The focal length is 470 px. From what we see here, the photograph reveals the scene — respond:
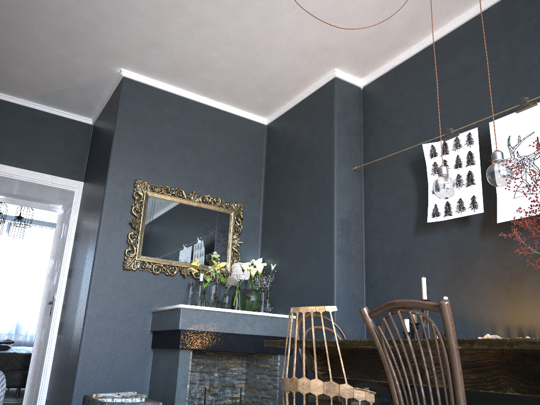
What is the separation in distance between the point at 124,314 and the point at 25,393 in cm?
223

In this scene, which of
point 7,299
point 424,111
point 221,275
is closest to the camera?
point 424,111

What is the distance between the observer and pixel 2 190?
505cm

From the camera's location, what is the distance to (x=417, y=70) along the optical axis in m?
3.59

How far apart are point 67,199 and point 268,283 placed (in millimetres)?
2587

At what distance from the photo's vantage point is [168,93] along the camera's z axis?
4.33m

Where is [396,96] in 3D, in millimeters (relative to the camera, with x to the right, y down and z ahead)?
(1010, -910, 3741)

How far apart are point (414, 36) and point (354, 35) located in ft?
1.50

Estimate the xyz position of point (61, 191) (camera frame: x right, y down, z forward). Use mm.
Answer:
(-2220, -200, 4977)

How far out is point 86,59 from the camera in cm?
400

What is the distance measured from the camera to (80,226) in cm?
446

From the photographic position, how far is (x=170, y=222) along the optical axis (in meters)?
4.03

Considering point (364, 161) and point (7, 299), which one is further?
point (7, 299)

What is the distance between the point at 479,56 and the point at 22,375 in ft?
19.3

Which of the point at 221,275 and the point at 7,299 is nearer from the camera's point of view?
the point at 221,275

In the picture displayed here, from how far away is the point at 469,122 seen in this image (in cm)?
310

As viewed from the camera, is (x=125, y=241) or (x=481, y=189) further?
(x=125, y=241)

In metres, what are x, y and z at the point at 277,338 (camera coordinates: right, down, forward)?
(0.06, 1.01, 3.68)

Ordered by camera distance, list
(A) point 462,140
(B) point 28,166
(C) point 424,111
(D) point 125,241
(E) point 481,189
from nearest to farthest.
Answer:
(E) point 481,189 < (A) point 462,140 < (C) point 424,111 < (D) point 125,241 < (B) point 28,166

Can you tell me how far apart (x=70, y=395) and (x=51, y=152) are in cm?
249

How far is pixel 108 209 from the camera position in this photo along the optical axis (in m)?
3.79

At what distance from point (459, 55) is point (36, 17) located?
311 cm

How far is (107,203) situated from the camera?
379cm
